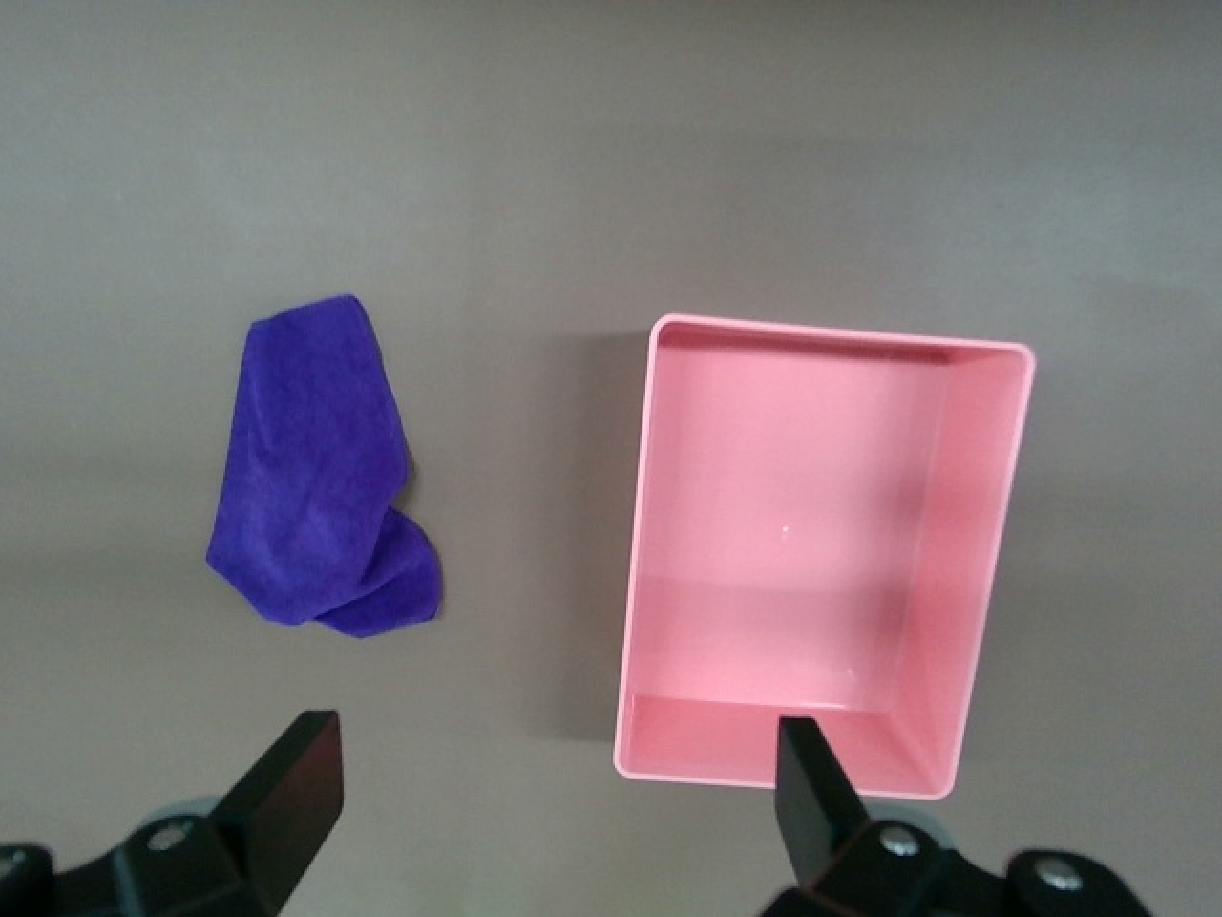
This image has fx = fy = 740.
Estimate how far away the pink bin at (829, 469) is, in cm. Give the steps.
True span ≈ 25.5 cm
Edge pixels: (634, 544), (991, 575)
Apparent span = √((991 − 634)² + (575 − 544)²) = 358 px
Depth = focal length × true span ÷ apparent span = 740 × 25.5 ÷ 358 = 52.7 cm
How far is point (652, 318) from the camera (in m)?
0.550
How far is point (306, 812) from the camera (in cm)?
13.3
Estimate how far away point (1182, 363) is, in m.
0.551
